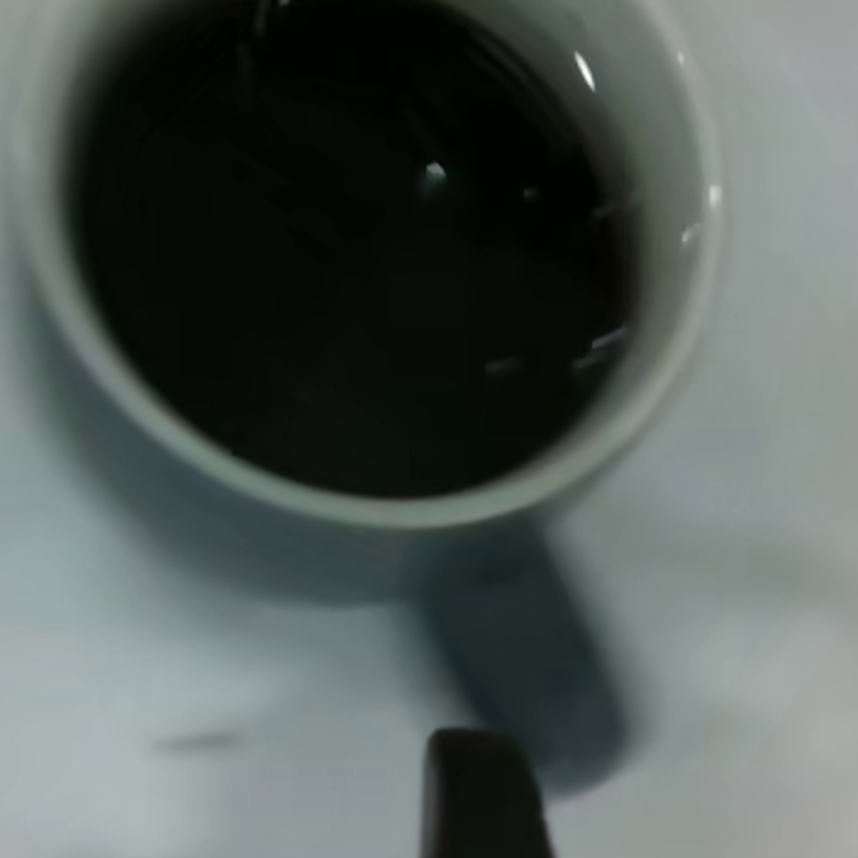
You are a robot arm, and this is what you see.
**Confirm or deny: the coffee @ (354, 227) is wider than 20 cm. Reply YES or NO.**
NO

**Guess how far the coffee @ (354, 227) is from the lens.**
27.2 cm

